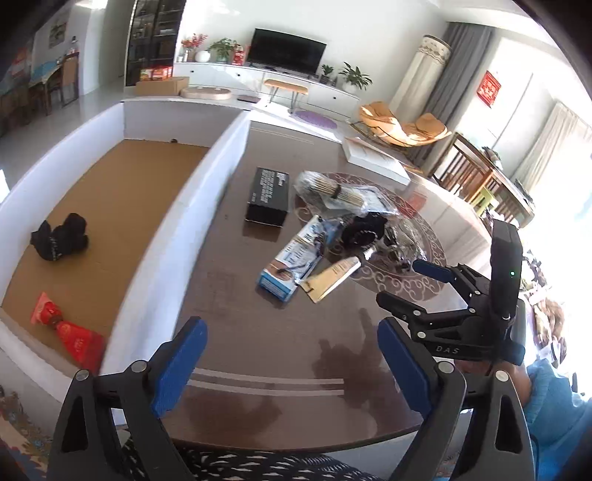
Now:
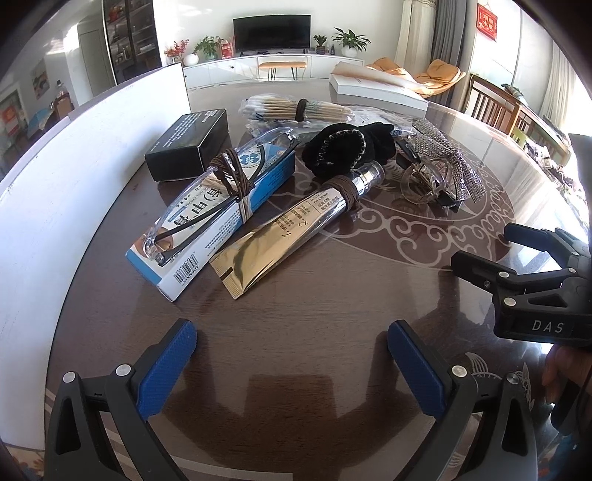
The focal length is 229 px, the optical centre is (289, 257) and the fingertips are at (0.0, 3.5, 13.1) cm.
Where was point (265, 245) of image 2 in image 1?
[328, 280]
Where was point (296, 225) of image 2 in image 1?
[341, 273]
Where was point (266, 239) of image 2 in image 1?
[328, 278]
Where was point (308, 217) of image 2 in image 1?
[345, 270]
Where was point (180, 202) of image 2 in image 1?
[287, 249]
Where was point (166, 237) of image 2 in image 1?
[289, 270]
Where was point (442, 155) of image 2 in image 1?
[408, 244]
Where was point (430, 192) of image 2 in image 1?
[397, 261]
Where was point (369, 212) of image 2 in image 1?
[366, 268]
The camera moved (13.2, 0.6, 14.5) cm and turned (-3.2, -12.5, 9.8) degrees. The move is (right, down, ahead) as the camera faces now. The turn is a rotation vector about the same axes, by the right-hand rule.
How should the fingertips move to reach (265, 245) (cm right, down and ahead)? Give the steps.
In image 1: (328, 280)
Lens distortion: small
With the camera's turn undone = (328, 280) rotated by (3.2, 12.5, -9.8) degrees = (384, 256)
Disparity in x = 384 - 265 = 119 px
Pixels from centre = 384 - 289 = 95 px
Depth = (focal length × move right - pixels from centre × move ahead) / disparity = (229 × 13.2 - 95 × 14.5) / 119 = (3022.8 - 1377.5) / 119 = 1645.3 / 119 = 13.8 cm
Right of the camera = (x - centre x) × depth / focal length = (265 - 289) × 13.8 / 229 = -1.4 cm
Down from the camera = (y - centre y) × depth / focal length = (245 - 257) × 13.8 / 229 = -0.7 cm
Offset = (right, down, depth) - fingertips = (-1.4, -0.7, 13.8) - (0.0, 3.5, 13.1) = (-1.4, -4.2, 0.7) cm
Would the fingertips close on that exact spot? no
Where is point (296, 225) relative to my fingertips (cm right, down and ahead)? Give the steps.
In image 1: (341, 273)
Lens distortion: small
With the camera's turn undone = (341, 273) rotated by (3.2, 12.5, -9.8) degrees = (398, 247)
Disparity in x = 398 - 296 = 102 px
Pixels from centre = 398 - 289 = 109 px
Depth = (focal length × move right - pixels from centre × move ahead) / disparity = (229 × 13.2 - 109 × 14.5) / 102 = (3022.8 - 1580.5) / 102 = 1442.3 / 102 = 14.1 cm
Right of the camera = (x - centre x) × depth / focal length = (296 - 289) × 14.1 / 229 = 0.4 cm
Down from the camera = (y - centre y) × depth / focal length = (225 - 257) × 14.1 / 229 = -2.0 cm
Offset = (right, down, depth) - fingertips = (0.4, -2.0, 14.1) - (0.0, 3.5, 13.1) = (0.4, -5.5, 1.0) cm
Would the fingertips close on that exact spot? no
